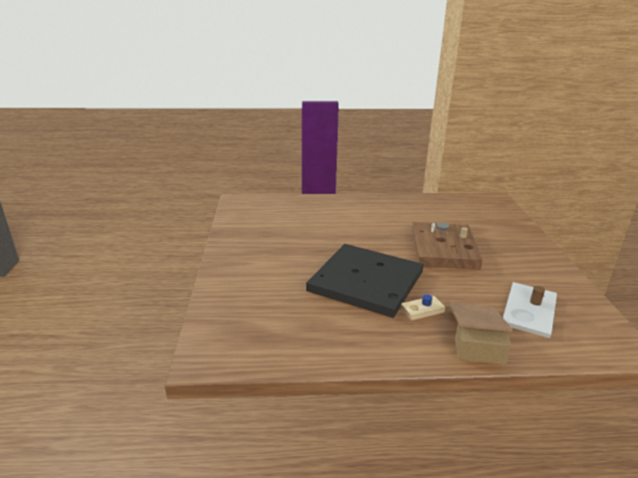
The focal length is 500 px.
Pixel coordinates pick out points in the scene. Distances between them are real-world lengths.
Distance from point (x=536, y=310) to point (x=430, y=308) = 18.0 cm
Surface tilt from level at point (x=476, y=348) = 89°
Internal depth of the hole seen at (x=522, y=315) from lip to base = 0.4 cm
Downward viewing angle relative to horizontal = 29°
